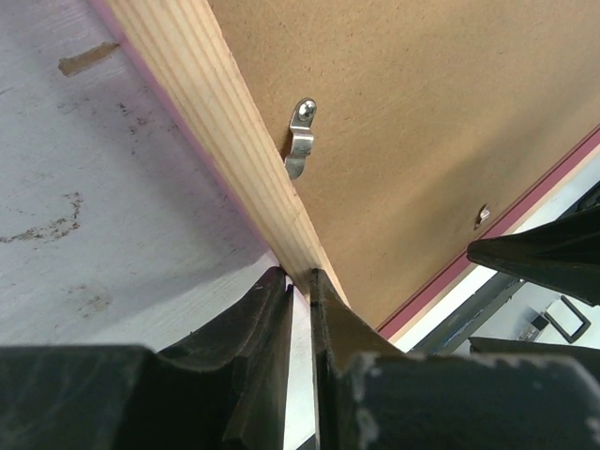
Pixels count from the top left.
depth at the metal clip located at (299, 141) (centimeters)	12
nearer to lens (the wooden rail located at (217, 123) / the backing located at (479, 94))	wooden rail
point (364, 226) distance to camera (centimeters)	17
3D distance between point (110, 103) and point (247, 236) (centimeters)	7
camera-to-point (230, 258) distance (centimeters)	15
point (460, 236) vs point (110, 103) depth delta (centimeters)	16
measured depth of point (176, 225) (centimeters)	12
